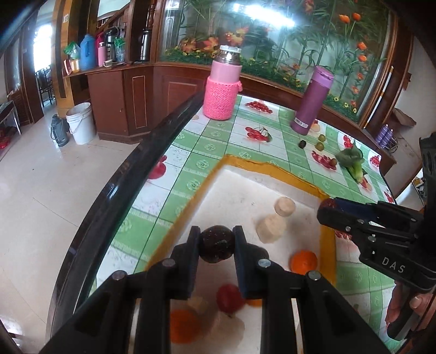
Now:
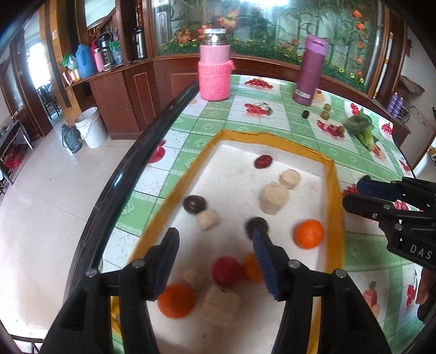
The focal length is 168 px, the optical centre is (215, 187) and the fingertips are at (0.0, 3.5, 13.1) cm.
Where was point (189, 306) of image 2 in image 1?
[196, 332]
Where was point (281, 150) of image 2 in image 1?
[280, 181]
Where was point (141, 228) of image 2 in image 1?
[139, 249]
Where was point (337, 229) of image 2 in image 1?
[329, 258]
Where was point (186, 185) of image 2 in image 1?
[190, 209]
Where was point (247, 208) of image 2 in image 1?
[247, 236]
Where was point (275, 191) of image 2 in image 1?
[274, 222]
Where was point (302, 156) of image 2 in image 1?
[299, 189]
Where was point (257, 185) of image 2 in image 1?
[257, 214]
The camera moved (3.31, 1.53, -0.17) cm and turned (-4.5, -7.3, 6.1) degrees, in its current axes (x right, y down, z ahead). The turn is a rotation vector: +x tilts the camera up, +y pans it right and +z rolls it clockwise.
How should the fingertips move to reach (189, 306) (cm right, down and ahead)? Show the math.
Match in image 1: (196, 332)
Lens distortion: too large to triangulate
Estimated depth: about 11.9 cm
Right of the camera: about -2.2 cm
Down from the camera: about 10.5 cm
Offset = (right, down, depth) - fingertips = (-2.2, 10.5, 11.9) - (0.0, 3.5, 13.1) = (-2.2, 7.0, -1.2) cm
Would closing now pinch that exact spot? no
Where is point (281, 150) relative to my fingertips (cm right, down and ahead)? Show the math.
Match in image 1: (280, 181)
Lens distortion: small
Corrected for the turn = (280, 181) rotated by (4.5, 7.3, -6.1) degrees = (305, 158)
Parallax in x = 305 - 281 = 24 px
Pixels from centre = 305 - 215 = 90 px
Depth = (focal length * move right - pixels from centre * move ahead) / parallax = (168 * 3.31 - 90 * (-0.17)) / 24 = (556.08 - (-15.3)) / 24 = 571.38 / 24 = 23.8 cm
Right of the camera: about 10.0 cm
Down from the camera: about -5.7 cm
Offset = (right, down, depth) - fingertips = (10.0, -5.7, 23.8) - (0.0, 3.5, 13.1) = (10.0, -9.2, 10.7) cm
Would closing now pinch that exact spot? no
